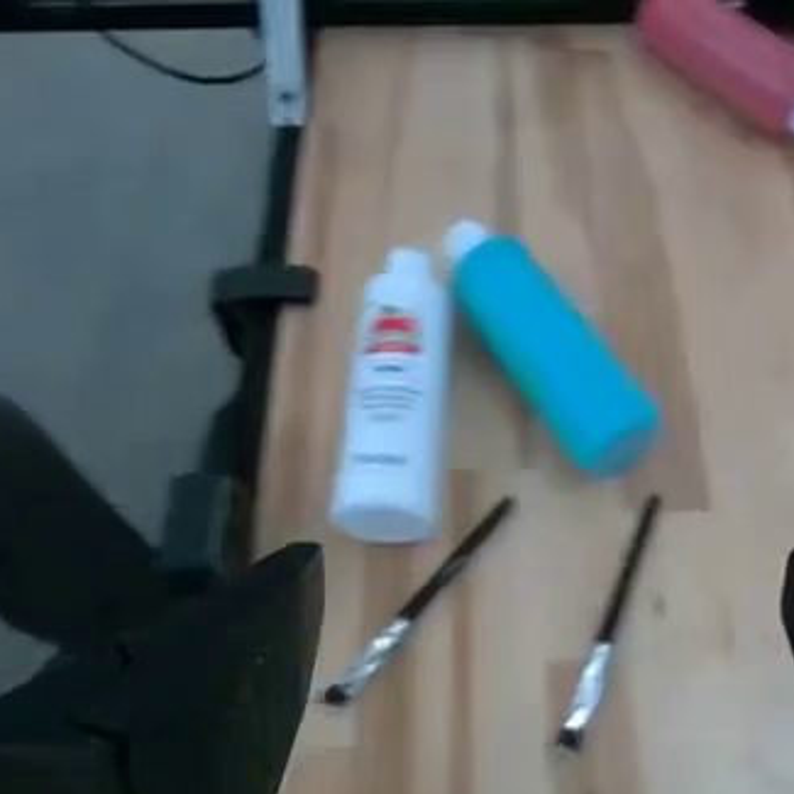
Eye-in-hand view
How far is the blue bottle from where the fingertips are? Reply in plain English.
The distance separating the blue bottle from the fingertips is 28.1 cm.
